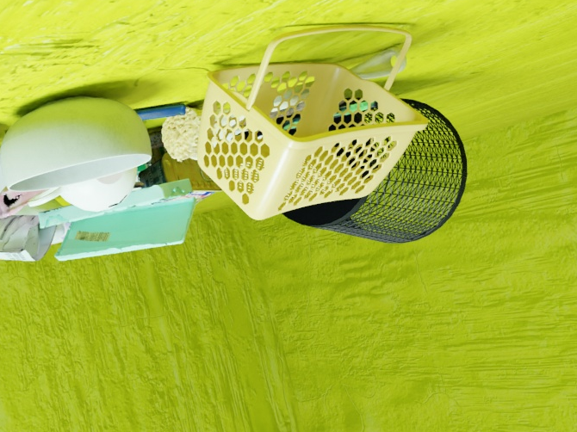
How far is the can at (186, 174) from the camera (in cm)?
99.5
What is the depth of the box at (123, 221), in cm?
93.2
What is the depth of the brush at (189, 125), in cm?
83.6
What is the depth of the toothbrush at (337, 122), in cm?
95.3
